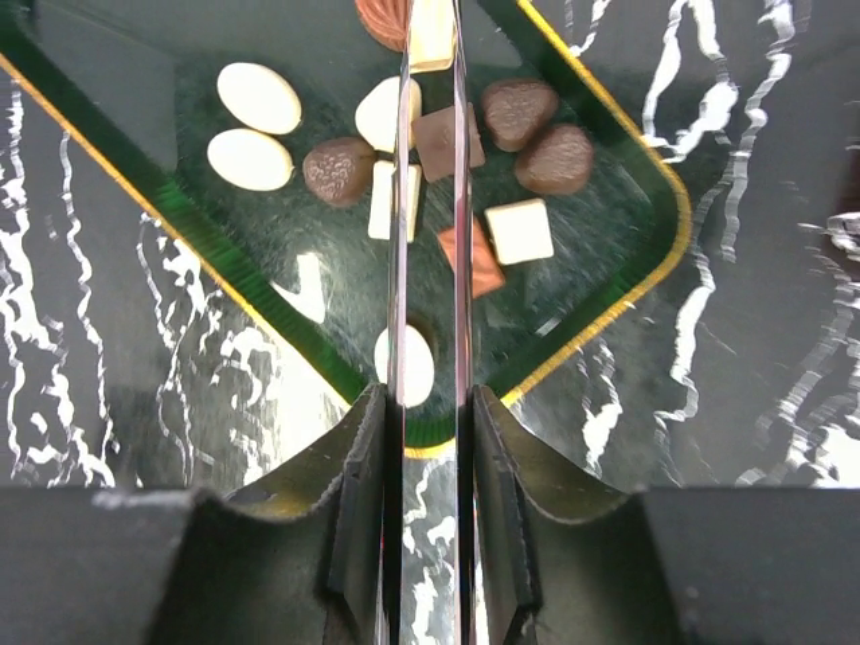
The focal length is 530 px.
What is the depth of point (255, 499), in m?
0.070
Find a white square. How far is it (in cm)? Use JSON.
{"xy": [518, 225], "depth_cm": 23.7}
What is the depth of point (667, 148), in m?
0.241
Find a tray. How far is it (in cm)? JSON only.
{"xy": [124, 73], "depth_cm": 25.2}
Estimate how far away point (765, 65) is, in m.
0.229
